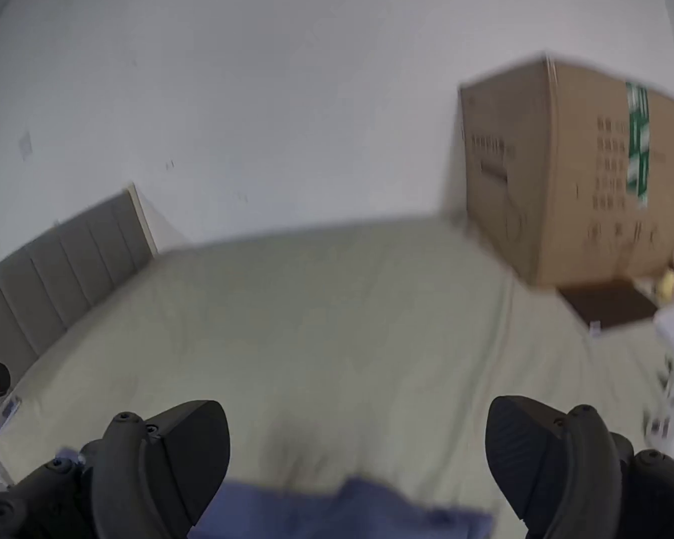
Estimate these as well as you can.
Find the depth of the point at <339, 520>.
A) 24.2 cm
B) 16.6 cm
A
Find the depth of the point at <381, 78>.
A) 89.6 cm
B) 63.1 cm
A
Find the depth of the point at <265, 187>.
A) 113.9 cm
B) 66.2 cm
C) 196.1 cm
D) 38.4 cm
A
Find the depth of the point at <523, 155>.
A) 212.5 cm
B) 133.3 cm
C) 83.6 cm
D) 52.4 cm
D
Find the depth of the point at <277, 220>.
A) 120.3 cm
B) 69.0 cm
A
Find the depth of the point at <479, 234>.
A) 85.5 cm
B) 43.8 cm
A
In the actual world, the point at <339, 520> is how far from the point at <523, 155>?
A) 74.9 cm
B) 110.7 cm
A
